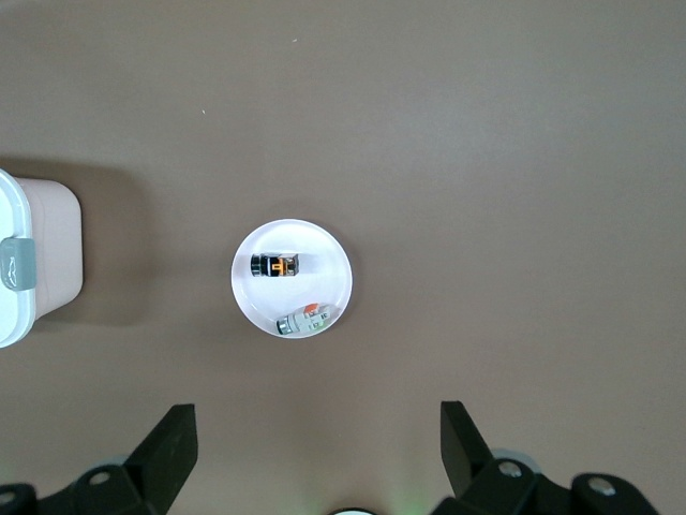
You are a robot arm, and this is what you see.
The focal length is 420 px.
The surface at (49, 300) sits 58.3 cm from the camera.
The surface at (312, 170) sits 61.4 cm from the camera.
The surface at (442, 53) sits 57.2 cm from the camera.
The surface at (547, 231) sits 60.3 cm from the camera.
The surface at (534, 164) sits 58.9 cm from the camera.
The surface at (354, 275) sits 63.6 cm from the camera.
